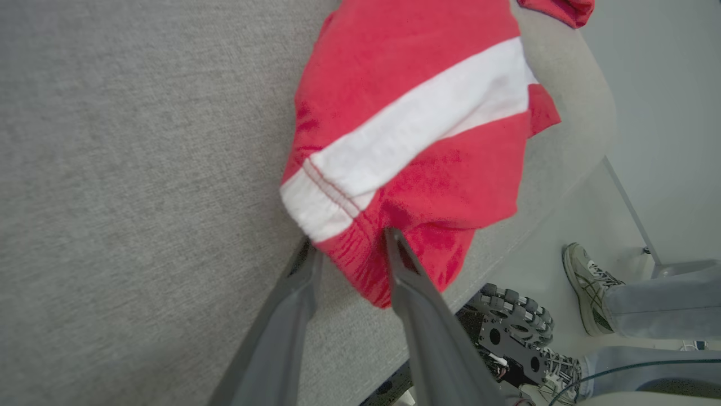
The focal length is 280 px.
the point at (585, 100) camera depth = 34.8cm
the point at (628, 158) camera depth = 98.4cm
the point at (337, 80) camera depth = 9.6cm
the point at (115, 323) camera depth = 9.3cm
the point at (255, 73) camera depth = 13.6cm
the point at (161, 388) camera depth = 9.5cm
